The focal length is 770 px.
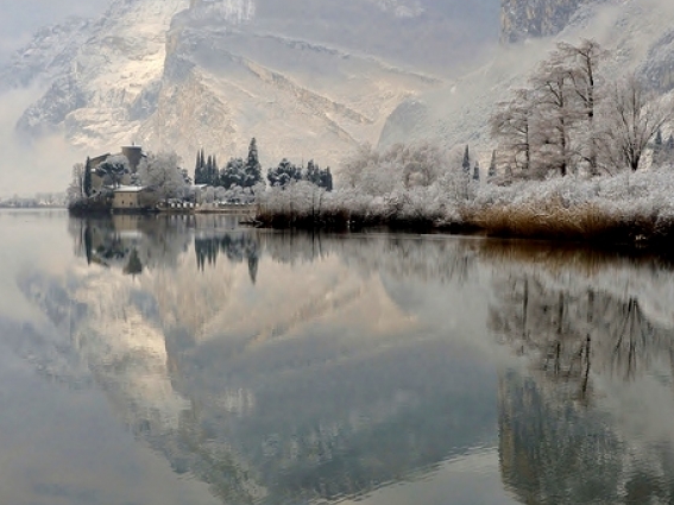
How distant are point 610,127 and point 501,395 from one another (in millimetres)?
36208

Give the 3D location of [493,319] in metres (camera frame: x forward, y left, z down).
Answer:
(12.51, -2.56, 1.08)

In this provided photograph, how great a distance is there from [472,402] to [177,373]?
3597 millimetres

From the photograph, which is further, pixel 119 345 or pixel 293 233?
pixel 293 233

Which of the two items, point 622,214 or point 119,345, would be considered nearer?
point 119,345

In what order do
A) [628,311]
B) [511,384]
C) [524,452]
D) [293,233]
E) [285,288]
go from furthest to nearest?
[293,233] > [285,288] > [628,311] > [511,384] > [524,452]

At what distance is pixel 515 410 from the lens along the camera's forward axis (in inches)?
281

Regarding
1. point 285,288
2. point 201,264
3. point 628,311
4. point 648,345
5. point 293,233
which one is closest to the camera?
point 648,345

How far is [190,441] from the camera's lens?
6.51 metres

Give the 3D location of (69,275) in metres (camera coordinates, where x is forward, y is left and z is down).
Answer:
(21.84, 7.39, 0.63)

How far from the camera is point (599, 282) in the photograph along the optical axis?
17.0 metres

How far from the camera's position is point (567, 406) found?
7.26 metres

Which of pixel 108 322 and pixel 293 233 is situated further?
pixel 293 233

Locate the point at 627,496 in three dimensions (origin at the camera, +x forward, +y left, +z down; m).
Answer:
(5.09, -1.94, 1.63)

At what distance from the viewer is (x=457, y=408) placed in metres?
7.37

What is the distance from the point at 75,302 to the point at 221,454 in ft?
35.1

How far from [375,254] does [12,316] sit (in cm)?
1489

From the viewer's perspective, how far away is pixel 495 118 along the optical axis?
4764cm

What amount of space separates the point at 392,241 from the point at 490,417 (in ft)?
93.7

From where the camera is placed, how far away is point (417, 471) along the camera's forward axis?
568 centimetres

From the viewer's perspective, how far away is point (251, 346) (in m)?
10.9

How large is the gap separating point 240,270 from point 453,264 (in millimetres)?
6225

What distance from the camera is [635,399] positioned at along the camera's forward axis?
291 inches
